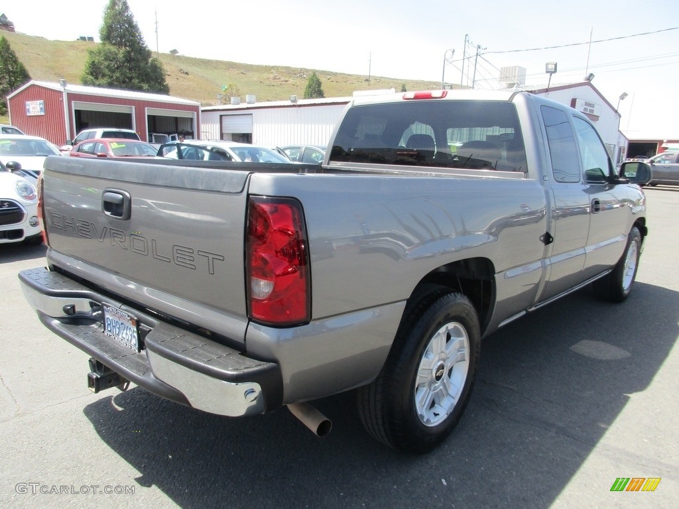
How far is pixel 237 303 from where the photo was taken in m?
1.92

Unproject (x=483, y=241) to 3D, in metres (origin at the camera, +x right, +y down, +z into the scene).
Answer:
(0.80, -0.07, 2.70)

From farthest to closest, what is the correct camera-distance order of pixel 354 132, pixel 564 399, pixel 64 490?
1. pixel 354 132
2. pixel 564 399
3. pixel 64 490

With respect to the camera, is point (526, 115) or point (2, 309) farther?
point (2, 309)

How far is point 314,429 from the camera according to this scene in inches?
82.7

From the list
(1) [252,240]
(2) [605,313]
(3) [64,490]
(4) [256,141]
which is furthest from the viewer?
(4) [256,141]

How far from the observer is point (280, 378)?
1857 mm

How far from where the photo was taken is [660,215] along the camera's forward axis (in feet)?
45.7

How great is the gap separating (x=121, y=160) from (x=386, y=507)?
2.40 m

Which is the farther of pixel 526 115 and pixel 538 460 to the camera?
pixel 526 115

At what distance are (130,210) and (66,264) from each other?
2.81 feet

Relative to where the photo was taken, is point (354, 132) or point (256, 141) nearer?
point (354, 132)

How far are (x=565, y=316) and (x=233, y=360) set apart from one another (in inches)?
163

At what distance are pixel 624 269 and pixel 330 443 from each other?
162 inches

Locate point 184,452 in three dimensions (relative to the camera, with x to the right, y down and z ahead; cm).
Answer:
(-84, 107, 262)

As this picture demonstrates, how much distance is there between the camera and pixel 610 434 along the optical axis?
114 inches

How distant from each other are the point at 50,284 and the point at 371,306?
1873 mm

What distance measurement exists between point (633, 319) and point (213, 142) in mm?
9686

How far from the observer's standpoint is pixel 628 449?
2.77m

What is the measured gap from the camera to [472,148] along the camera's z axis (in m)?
3.55

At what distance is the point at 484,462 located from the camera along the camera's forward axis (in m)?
2.59

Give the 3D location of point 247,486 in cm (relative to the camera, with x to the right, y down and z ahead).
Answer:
(-45, 113, 235)

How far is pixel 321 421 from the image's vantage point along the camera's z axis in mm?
2100
